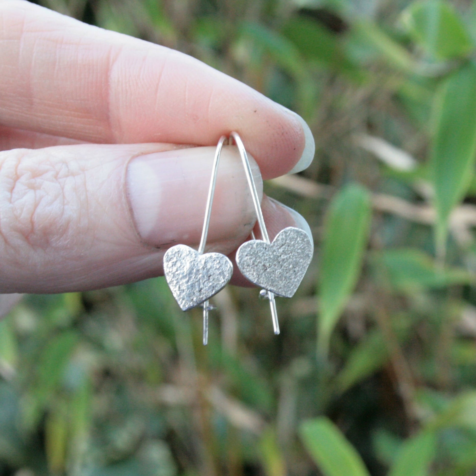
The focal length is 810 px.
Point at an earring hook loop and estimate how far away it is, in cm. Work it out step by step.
Location: (208, 224)
Opposite edges: (203, 344), (222, 135)
Size in pixels = √((222 − 203)² + (344 − 135)²) = 210 px
Actual size ≈ 2.6 cm
Depth = focal length × actual size / size in pixels = 810 × 2.6 / 210 = 10.0 cm
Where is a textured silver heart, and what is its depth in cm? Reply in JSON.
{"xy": [277, 261], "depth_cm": 10.1}
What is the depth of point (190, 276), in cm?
9.9
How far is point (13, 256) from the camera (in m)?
0.10
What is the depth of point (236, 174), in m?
0.10
